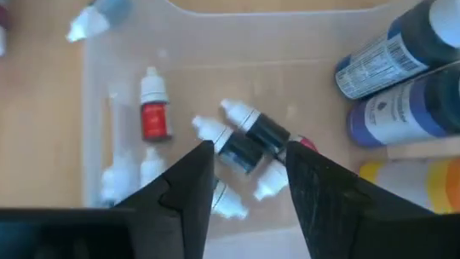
Operator: Looking at the gripper, is the small dark bottle at <439, 106> off to its left or its right?
Robot: Right
Operator: Is the small dark bottle at <439, 106> higher or lower than the gripper's aim point in the wrist camera, and by what distance? Use millimeters.
Robot: Up 15 millimetres
Operator: How far is the small dark bottle at <439, 106> beyond where the jaws currently end, along the gripper axis? Use millimeters.
Robot: 27 millimetres
